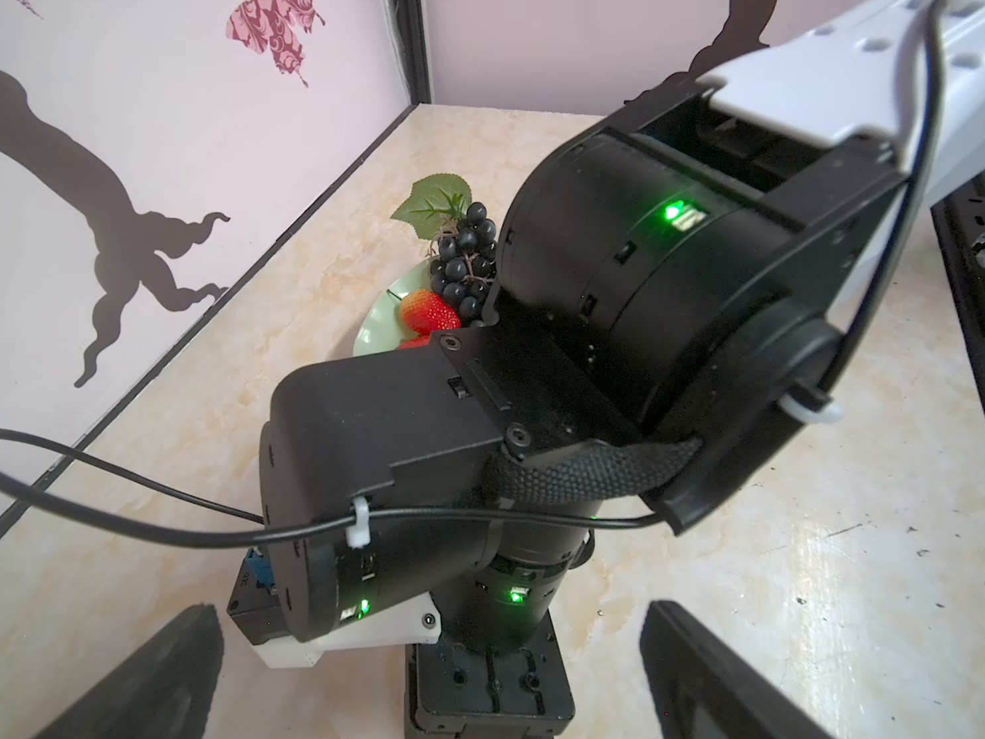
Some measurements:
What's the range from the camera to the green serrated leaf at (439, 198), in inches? The depth is 16.3 in.
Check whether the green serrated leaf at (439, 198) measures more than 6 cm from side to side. no
